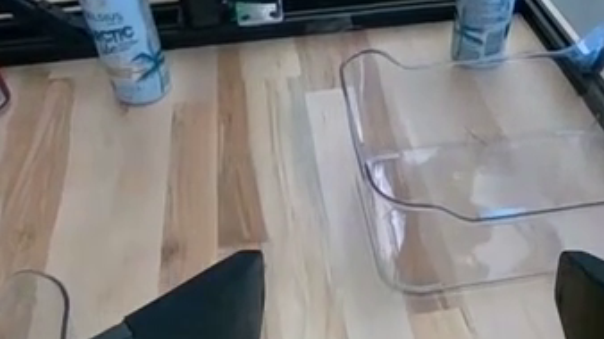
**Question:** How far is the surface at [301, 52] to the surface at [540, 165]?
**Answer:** 0.288 metres

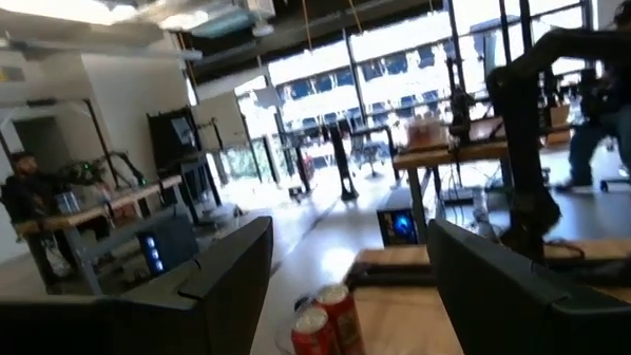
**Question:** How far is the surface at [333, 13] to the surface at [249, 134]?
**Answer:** 2.070 metres

